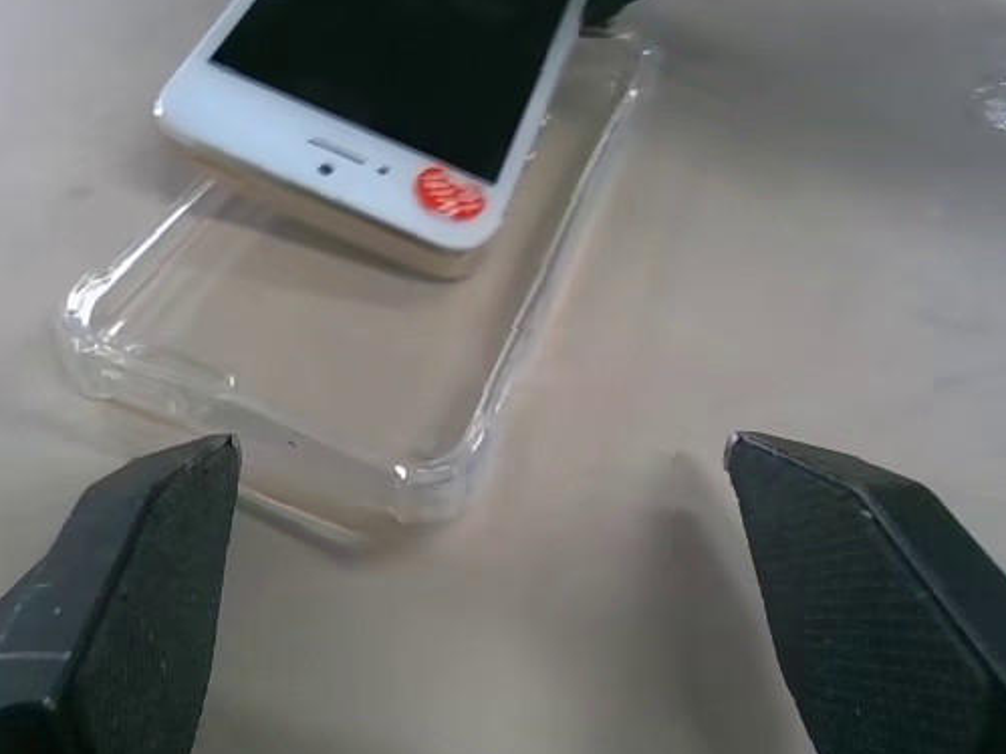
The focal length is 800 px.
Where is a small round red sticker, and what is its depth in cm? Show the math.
Position in the image: (454, 198)
Edges: (418, 180), (481, 212)
Size in pixels = sqrt((481 - 418)**2 + (212 - 180)**2) = 71 px
True size ~ 1.1 cm
Depth = focal length * true size / size in pixels = 800 * 1.1 / 71 = 12.4 cm
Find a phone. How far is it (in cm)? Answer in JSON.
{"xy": [373, 81], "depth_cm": 13.2}
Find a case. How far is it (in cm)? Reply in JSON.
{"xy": [361, 375], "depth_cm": 11.9}
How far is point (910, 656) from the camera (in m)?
0.07
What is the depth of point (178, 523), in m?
0.08
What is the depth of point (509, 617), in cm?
10.2
